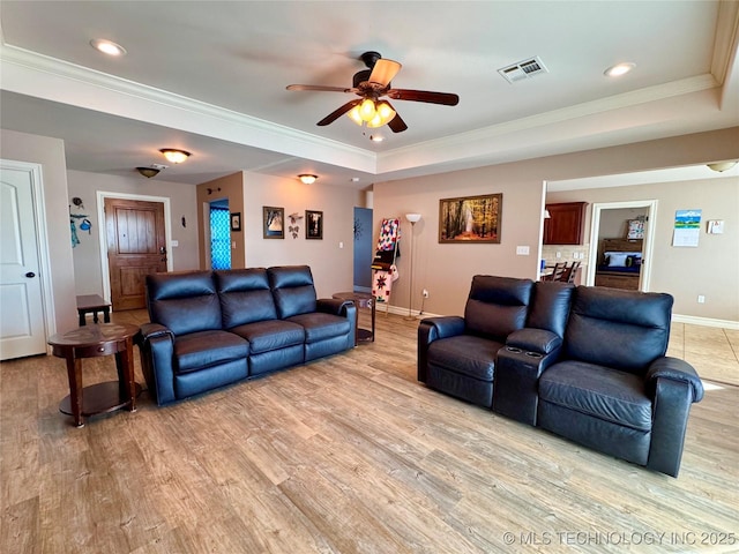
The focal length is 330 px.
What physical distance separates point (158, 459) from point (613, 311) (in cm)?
333

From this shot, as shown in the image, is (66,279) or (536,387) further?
(66,279)

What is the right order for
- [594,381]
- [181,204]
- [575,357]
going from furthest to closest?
[181,204]
[575,357]
[594,381]

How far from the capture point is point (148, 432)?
2311mm

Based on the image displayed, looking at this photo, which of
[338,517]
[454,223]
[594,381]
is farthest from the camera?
[454,223]

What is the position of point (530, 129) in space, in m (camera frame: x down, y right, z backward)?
(-1.72, 1.88, -3.84)

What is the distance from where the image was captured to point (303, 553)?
4.69 ft

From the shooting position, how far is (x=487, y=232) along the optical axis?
4922mm

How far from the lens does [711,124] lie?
3.05m

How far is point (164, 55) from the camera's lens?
2.57m

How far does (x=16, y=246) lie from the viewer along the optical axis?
3.54 metres

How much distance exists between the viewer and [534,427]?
244 cm

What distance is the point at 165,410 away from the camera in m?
2.61

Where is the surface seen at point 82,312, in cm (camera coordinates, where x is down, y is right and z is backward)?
(41, -336, -385)

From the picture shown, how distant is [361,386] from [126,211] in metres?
5.79

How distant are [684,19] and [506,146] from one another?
6.53 ft

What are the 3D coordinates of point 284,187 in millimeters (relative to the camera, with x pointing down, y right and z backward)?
(-1620, -1536, -5953)

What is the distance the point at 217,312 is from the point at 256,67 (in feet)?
7.46

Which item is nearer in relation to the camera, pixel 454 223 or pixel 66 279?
pixel 66 279

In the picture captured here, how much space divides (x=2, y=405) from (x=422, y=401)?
3.37 meters

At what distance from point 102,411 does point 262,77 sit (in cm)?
298

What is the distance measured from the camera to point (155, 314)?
3.03 m

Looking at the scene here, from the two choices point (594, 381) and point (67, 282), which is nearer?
point (594, 381)
